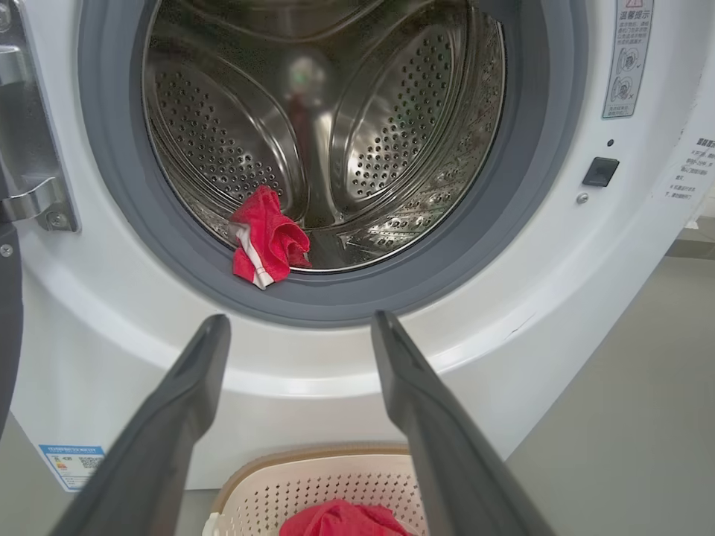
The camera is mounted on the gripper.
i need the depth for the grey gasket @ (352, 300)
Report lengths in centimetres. about 34.3 centimetres
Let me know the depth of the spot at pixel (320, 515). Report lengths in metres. about 0.354 metres
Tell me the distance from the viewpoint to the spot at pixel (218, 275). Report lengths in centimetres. about 29.6 centimetres
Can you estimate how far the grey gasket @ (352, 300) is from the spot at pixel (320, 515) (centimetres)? about 22.7 centimetres
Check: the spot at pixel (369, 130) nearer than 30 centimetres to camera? no
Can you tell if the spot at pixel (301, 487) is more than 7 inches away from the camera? yes
